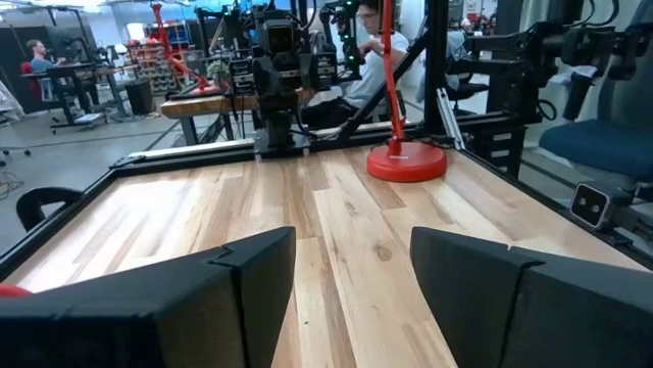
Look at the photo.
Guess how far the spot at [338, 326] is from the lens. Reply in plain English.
From the look of it, the spot at [338, 326] is 31.6 cm from the camera.
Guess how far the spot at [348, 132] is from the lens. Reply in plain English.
From the look of it, the spot at [348, 132] is 77.9 cm from the camera.
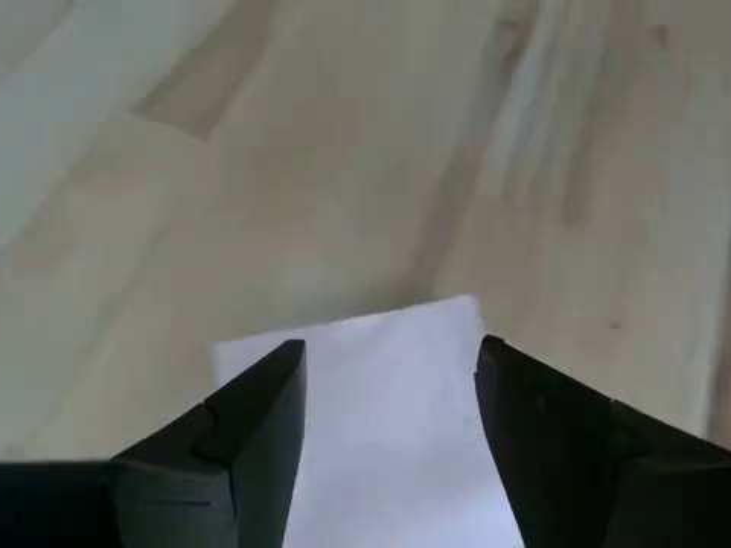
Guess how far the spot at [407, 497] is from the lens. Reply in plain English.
From the look of it, the spot at [407, 497] is 13.7 cm from the camera.
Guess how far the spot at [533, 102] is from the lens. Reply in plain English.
From the look of it, the spot at [533, 102] is 19.1 cm from the camera.
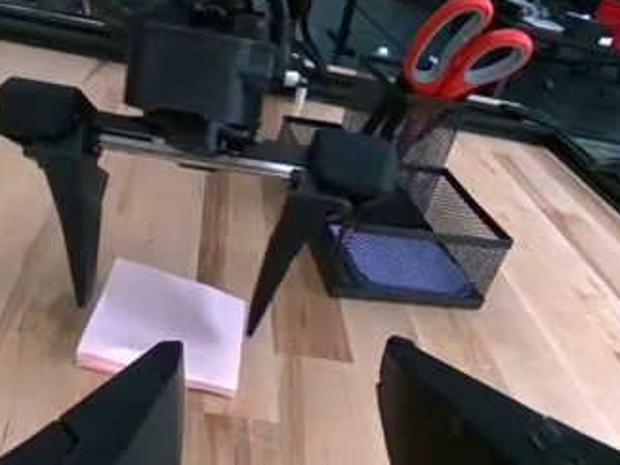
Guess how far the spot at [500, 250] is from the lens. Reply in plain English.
From the look of it, the spot at [500, 250] is 39.4 cm from the camera.
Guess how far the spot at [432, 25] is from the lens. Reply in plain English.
From the look of it, the spot at [432, 25] is 39.8 cm from the camera.
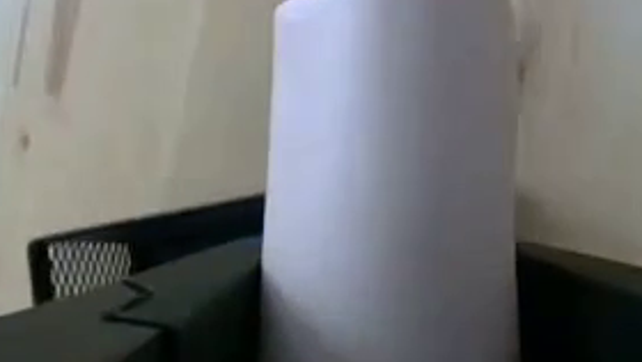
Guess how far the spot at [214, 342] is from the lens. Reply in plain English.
From the look of it, the spot at [214, 342] is 7.1 cm from the camera.
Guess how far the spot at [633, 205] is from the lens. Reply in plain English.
From the look of it, the spot at [633, 205] is 18.6 cm from the camera.
